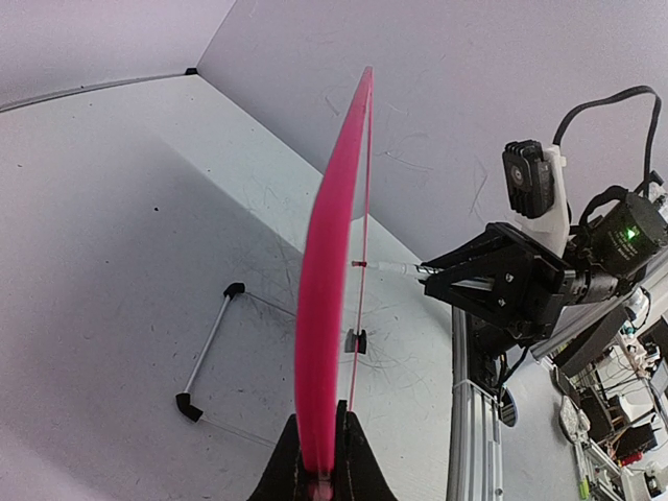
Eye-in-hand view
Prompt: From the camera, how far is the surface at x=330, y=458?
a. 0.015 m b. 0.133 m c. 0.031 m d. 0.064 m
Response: d. 0.064 m

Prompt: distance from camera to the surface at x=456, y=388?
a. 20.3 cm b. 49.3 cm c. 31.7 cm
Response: b. 49.3 cm

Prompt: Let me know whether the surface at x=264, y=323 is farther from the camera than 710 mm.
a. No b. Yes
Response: a. No

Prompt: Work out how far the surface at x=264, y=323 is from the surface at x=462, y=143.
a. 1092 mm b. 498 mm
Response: b. 498 mm

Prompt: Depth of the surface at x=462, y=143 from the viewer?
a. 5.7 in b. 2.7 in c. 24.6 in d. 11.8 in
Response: c. 24.6 in

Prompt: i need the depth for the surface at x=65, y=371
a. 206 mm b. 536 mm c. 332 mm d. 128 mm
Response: a. 206 mm

